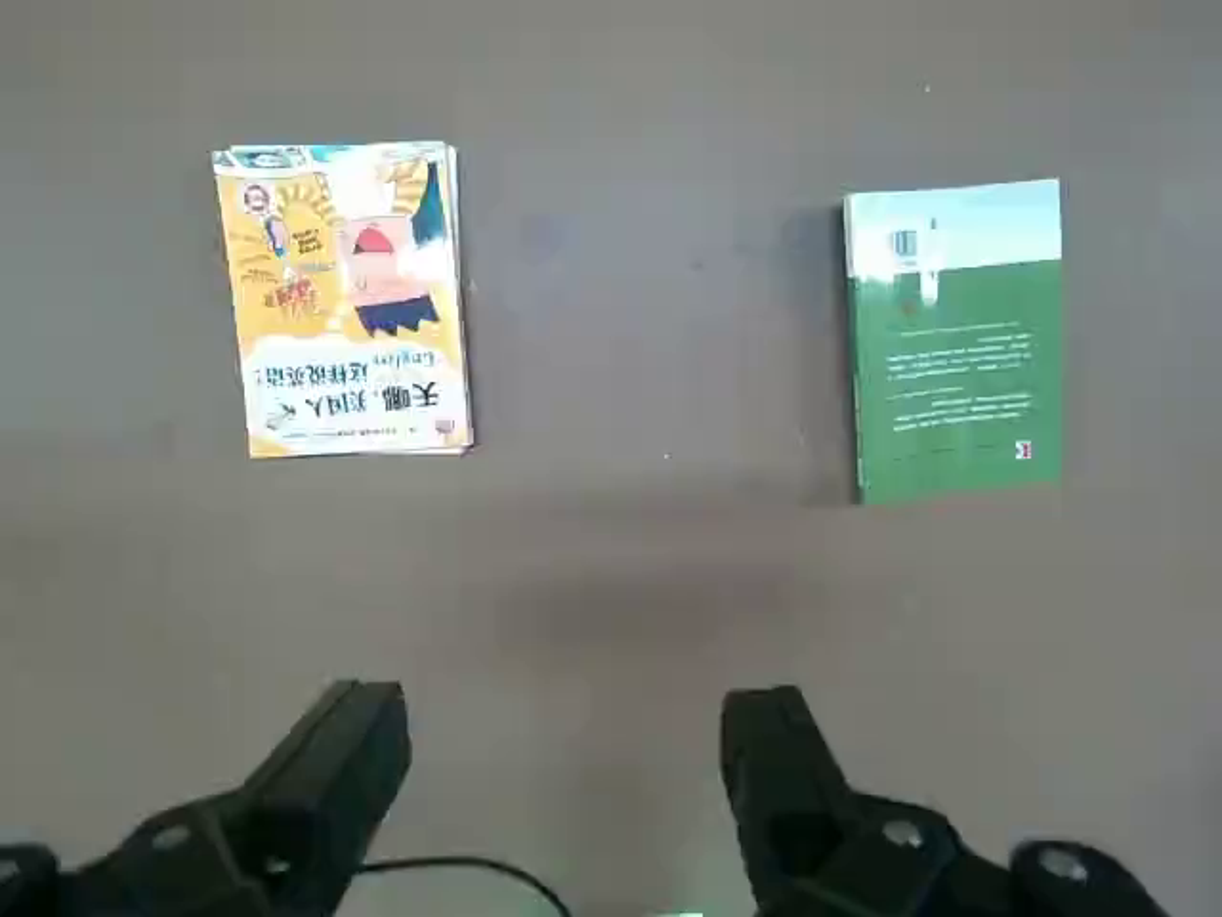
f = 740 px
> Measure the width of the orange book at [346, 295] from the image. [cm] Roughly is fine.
18 cm
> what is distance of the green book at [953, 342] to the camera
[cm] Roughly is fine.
58 cm
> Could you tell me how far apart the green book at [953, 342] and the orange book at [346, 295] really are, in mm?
476 mm
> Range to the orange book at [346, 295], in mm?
568 mm
